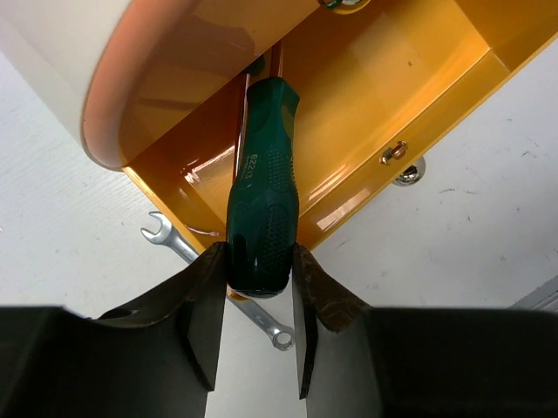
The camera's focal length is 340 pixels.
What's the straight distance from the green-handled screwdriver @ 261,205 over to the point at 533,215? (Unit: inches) 13.1 inches
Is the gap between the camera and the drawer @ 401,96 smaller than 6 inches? no
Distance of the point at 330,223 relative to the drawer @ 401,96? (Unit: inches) 4.0 inches
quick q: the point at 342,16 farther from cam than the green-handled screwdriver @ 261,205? yes
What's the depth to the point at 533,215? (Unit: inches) 13.3 inches
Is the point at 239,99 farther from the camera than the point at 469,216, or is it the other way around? the point at 469,216
